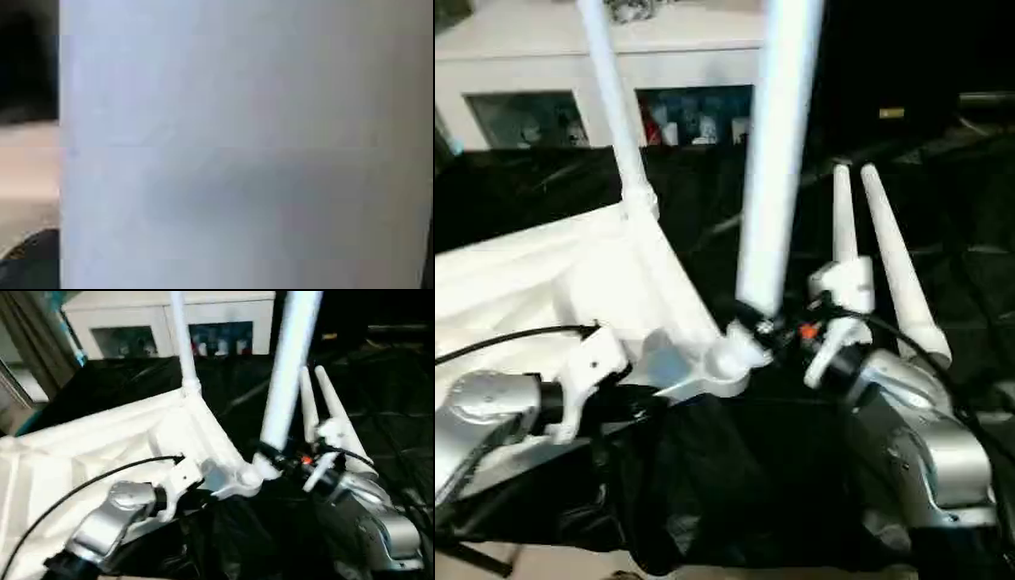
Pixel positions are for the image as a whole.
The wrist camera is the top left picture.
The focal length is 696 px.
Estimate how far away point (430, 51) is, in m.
0.06
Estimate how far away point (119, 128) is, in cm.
6.3
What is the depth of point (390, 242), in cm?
6.4
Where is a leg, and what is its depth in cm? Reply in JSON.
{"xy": [252, 170], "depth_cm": 5.9}
